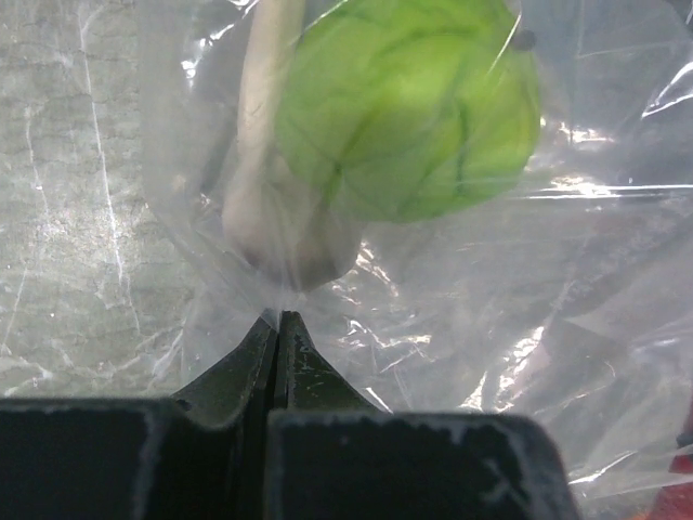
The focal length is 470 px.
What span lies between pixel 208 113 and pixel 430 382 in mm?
172

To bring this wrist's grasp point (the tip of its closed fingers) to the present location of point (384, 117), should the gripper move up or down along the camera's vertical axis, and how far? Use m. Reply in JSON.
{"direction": "up", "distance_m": 0.068}

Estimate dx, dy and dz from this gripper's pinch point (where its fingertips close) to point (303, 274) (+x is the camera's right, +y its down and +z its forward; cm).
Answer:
(0.2, -1.2, 4.7)

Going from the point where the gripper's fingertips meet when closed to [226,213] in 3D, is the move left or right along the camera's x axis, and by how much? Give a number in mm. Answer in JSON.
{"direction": "left", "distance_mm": 25}

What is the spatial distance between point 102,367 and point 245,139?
0.12m

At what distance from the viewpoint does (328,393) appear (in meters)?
0.08

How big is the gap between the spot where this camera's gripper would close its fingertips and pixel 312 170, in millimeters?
59

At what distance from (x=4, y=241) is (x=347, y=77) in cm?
13.9

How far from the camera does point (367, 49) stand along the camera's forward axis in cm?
15.8

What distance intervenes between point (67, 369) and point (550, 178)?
0.23 m

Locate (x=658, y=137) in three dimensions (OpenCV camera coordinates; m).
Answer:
(0.137, -0.054, 0.219)

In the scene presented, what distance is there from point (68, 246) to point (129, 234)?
0.92 inches

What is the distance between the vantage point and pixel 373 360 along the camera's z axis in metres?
0.23

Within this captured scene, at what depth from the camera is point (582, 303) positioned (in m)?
0.25

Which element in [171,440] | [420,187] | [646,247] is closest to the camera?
[171,440]

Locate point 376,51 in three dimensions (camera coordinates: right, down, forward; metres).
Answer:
(0.010, -0.070, 0.159)

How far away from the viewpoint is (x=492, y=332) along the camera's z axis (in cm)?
24.5

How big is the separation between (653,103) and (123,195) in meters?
0.22

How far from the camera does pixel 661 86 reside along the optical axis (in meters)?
0.21

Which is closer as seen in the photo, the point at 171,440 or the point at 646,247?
the point at 171,440

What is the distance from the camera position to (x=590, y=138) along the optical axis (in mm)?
210

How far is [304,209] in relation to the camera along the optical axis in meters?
0.18

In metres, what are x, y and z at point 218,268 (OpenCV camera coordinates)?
(-0.054, 0.003, 0.191)

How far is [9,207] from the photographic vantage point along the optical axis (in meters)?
0.16

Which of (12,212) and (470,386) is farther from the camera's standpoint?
(470,386)

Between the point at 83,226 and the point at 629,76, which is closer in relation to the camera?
the point at 83,226

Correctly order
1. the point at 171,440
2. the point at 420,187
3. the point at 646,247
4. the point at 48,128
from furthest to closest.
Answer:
the point at 646,247, the point at 420,187, the point at 48,128, the point at 171,440
